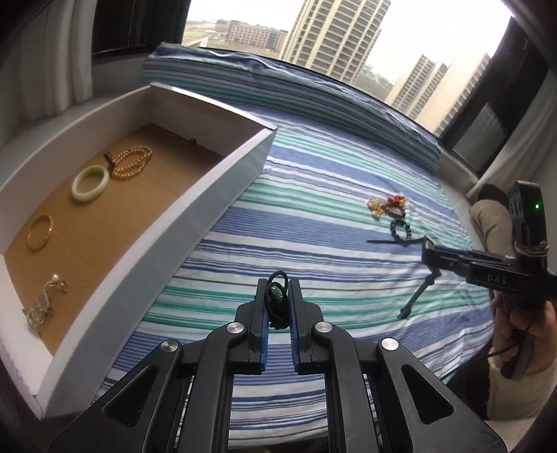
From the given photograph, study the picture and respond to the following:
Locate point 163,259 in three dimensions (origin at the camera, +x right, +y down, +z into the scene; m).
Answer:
(-0.113, 0.028, 0.192)

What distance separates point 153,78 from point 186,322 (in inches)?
25.86

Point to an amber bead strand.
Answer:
(132, 163)

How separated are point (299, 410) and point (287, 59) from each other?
91.3 centimetres

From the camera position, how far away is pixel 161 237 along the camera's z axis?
16.6 cm

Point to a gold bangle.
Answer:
(40, 233)

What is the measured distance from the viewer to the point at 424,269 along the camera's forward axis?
1.270 ft

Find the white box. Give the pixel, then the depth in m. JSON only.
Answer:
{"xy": [195, 195], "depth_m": 0.196}

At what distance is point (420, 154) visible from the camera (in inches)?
27.90

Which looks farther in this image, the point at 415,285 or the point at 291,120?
the point at 291,120

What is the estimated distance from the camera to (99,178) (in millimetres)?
265

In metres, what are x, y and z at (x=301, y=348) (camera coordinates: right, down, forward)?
(0.009, 0.043, 0.069)

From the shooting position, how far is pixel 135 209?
0.265 meters

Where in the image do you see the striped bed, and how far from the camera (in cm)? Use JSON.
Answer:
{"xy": [313, 195], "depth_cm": 39.9}

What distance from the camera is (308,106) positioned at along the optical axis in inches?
22.89

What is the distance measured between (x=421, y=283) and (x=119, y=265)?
48.5cm

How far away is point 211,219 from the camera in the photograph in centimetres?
27.6

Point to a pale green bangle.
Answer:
(89, 182)

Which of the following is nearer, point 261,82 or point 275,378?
point 275,378

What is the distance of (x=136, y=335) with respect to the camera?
184mm

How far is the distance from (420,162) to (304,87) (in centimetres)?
58.4

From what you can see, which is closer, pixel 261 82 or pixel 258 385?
pixel 258 385
